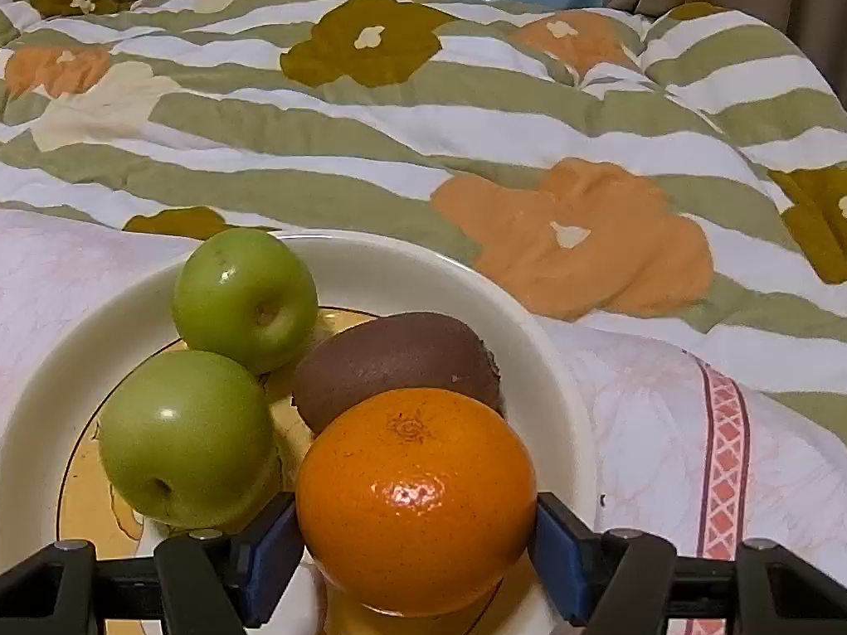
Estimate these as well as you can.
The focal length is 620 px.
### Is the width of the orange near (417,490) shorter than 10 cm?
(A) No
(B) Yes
B

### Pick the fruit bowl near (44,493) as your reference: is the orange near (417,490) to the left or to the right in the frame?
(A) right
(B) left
A

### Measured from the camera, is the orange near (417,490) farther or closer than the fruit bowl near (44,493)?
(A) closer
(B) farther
A

